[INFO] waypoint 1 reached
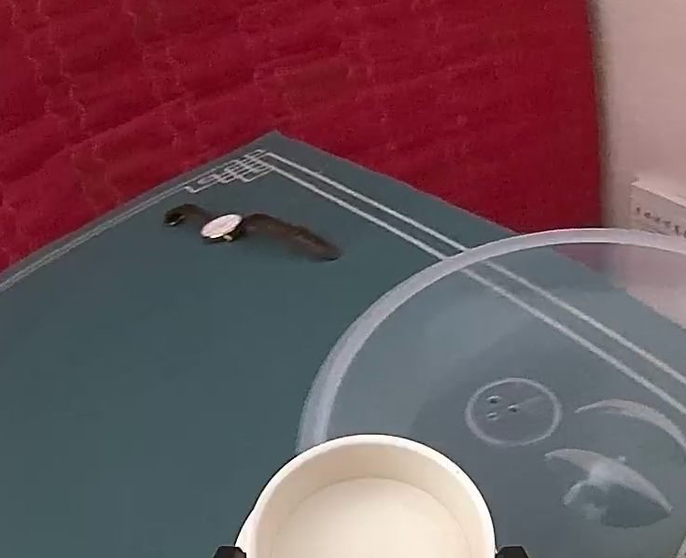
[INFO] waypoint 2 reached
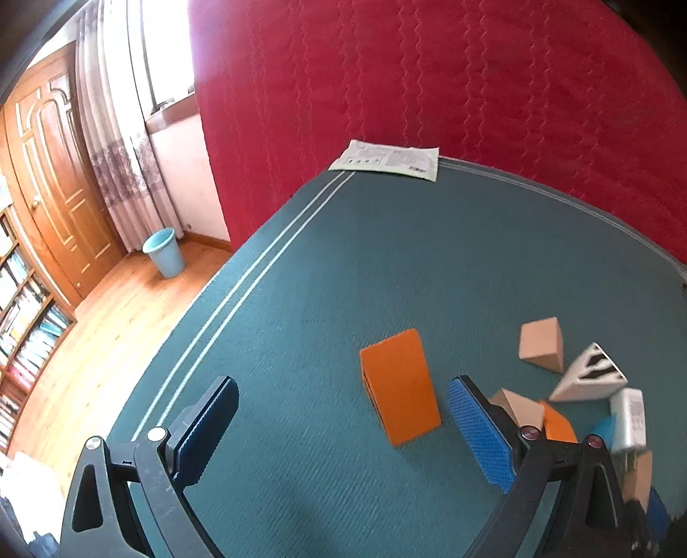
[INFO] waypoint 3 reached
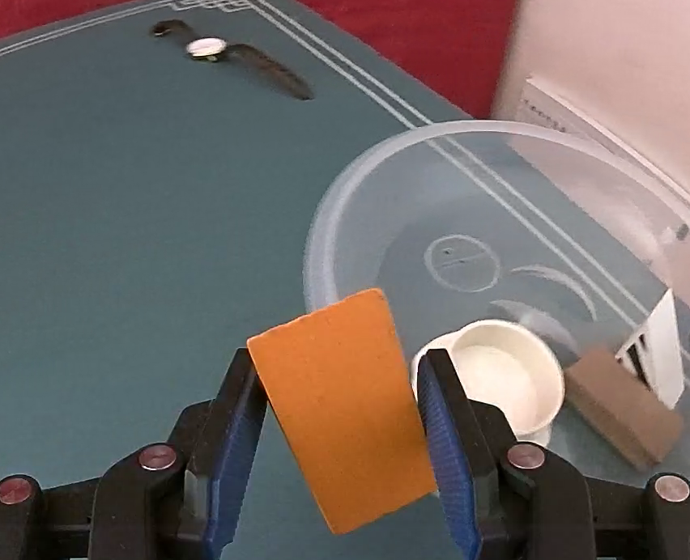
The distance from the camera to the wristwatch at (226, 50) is 34.5 centimetres.
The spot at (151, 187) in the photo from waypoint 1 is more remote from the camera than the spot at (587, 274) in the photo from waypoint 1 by 29.5 centimetres.
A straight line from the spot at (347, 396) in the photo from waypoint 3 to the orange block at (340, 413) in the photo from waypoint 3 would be 0.4 centimetres long.
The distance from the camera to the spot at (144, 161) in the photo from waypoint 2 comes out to 107.6 centimetres.
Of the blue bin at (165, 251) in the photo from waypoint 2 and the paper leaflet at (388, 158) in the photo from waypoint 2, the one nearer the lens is the paper leaflet.
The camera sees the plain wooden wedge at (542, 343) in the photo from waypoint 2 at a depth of 13.6 centimetres.
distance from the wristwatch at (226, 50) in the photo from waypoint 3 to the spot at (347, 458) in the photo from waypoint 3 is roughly 33.3 centimetres
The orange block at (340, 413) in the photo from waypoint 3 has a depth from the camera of 10.5 centimetres.
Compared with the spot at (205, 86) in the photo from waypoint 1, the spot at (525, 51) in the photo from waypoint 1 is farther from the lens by 15.2 centimetres.
